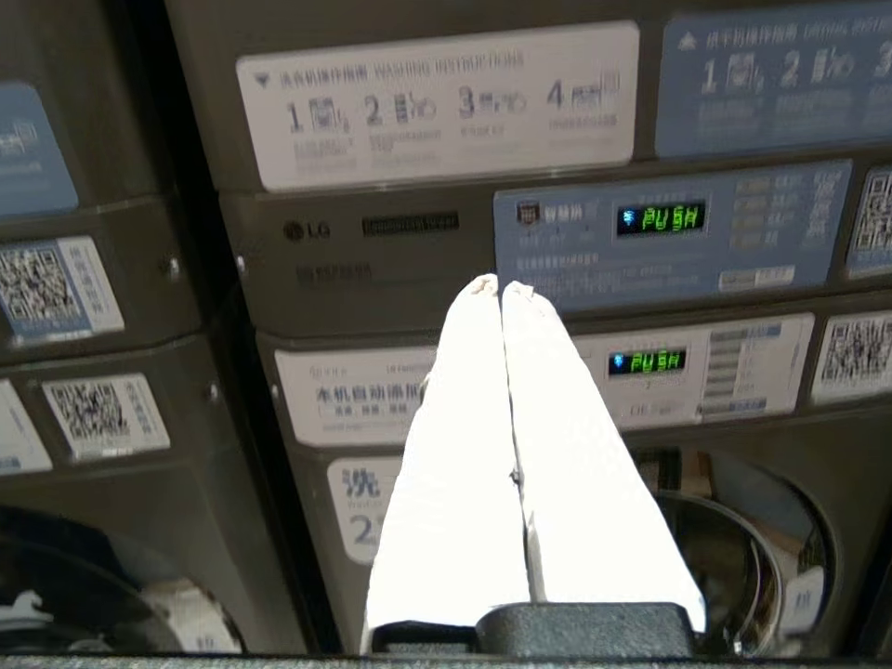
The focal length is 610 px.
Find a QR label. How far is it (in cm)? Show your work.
Pixel: (106, 407)
Opposite edges: (59, 422), (157, 411)
Span in pixels = √((157 − 59)² + (422 − 411)²) = 99 px
True span ≈ 9.6 cm
Distance from the camera = focal length × true span ÷ span in pixels = 610 × 9.6 ÷ 99 = 59.2 cm
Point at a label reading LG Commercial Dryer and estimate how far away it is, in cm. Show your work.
Pixel: (491, 103)
Opposite edges: (249, 126), (635, 91)
Span in pixels = √((635 − 249)² + (126 − 91)²) = 388 px
True span ≈ 28.4 cm
Distance from the camera = focal length × true span ÷ span in pixels = 610 × 28.4 ÷ 388 = 44.6 cm
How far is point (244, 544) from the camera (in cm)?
69.1
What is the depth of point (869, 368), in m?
0.57
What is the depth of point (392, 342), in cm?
54.0
